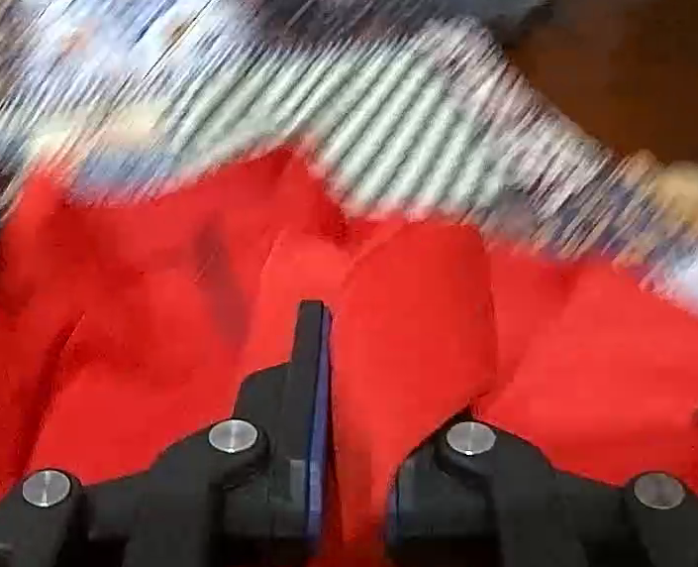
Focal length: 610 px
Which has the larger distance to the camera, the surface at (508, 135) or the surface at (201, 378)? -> The surface at (508, 135).
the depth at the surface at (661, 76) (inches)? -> Roughly 55.6 inches.
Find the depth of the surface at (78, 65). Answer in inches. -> Roughly 17.8 inches.
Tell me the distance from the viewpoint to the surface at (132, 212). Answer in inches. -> Roughly 13.6 inches.
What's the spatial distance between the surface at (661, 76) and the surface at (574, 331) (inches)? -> Roughly 56.0 inches.
